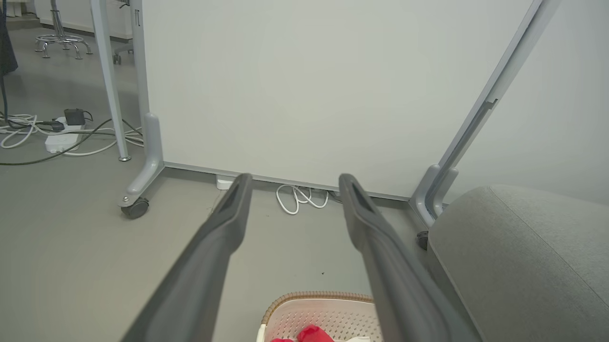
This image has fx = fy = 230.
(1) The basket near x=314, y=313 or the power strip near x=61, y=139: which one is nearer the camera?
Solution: The basket is closer.
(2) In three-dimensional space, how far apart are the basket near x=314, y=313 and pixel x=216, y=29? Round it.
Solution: approx 68 cm
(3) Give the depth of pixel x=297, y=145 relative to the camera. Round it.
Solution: Its depth is about 76 cm.
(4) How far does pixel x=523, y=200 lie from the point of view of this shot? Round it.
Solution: Maybe 50 cm.
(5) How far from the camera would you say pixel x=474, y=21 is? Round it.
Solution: It's roughly 59 cm from the lens.
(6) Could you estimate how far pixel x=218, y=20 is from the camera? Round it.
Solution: Maybe 56 cm.
